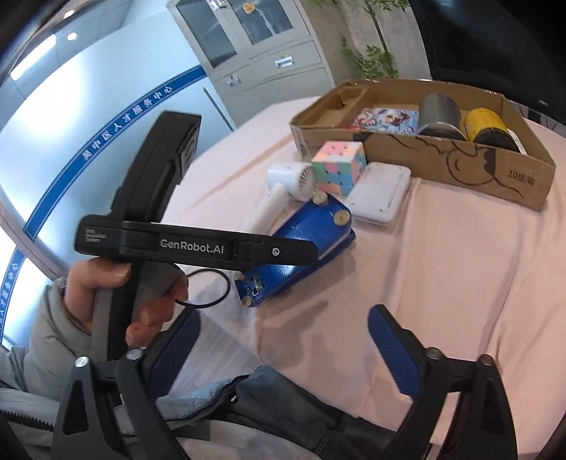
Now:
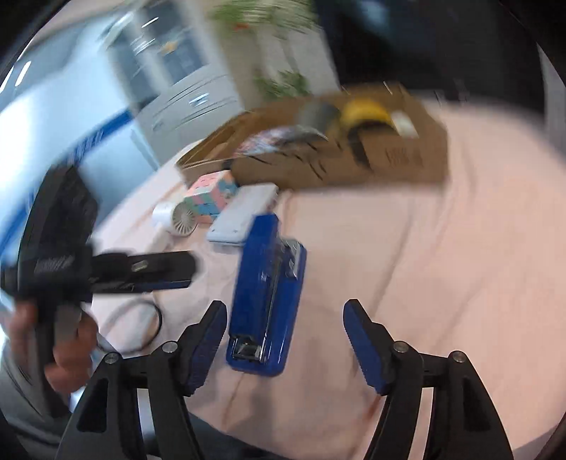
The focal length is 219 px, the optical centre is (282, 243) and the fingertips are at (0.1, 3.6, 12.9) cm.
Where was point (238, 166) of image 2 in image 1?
[373, 141]
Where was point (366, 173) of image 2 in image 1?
[489, 179]
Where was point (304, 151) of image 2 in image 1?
[444, 145]
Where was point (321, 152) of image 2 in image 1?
[459, 150]
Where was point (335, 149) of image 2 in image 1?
[472, 150]
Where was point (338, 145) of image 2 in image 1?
[475, 148]
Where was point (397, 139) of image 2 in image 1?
[521, 157]
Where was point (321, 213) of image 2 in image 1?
[452, 210]
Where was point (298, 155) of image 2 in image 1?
[437, 147]
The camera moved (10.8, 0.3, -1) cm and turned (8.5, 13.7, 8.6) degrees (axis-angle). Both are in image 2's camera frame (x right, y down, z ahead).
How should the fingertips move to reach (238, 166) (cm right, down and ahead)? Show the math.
In image 1: (373, 141)
Lens distortion: too large to triangulate
Depth by eye ≈ 32.4 cm
Right of the camera ≈ -6.9 cm
Down from the camera ≈ -12.1 cm
Offset = (right, down, depth) − fingertips = (-6.9, -12.1, 32.4) − (0.1, 3.6, 12.9) = (-7.0, -15.7, 19.5) cm
Between the fingers? no
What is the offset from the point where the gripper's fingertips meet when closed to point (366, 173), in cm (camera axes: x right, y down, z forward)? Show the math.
In image 1: (489, 179)
Lens distortion: too large to triangulate
Depth by eye ≈ 28.7 cm
Right of the camera ≈ 12.0 cm
Down from the camera ≈ -10.1 cm
Offset = (right, down, depth) − fingertips = (12.0, -10.1, 28.7) − (0.1, 3.6, 12.9) = (11.9, -13.7, 15.8) cm
Between the fingers? no
